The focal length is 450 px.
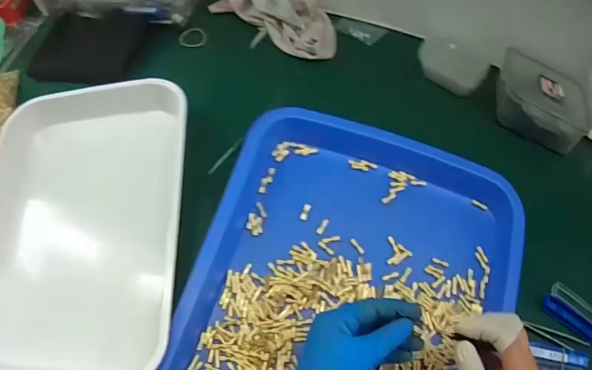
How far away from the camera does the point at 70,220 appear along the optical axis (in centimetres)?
52.3

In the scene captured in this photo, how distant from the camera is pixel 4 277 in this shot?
43.5 cm

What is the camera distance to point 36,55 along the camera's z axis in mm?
584

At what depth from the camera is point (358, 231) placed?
1.474 ft

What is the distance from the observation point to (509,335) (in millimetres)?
304

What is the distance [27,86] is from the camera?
0.573 meters

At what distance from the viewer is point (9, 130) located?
0.475m

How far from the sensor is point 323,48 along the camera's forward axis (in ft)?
1.865

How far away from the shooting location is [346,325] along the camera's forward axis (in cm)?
30.9
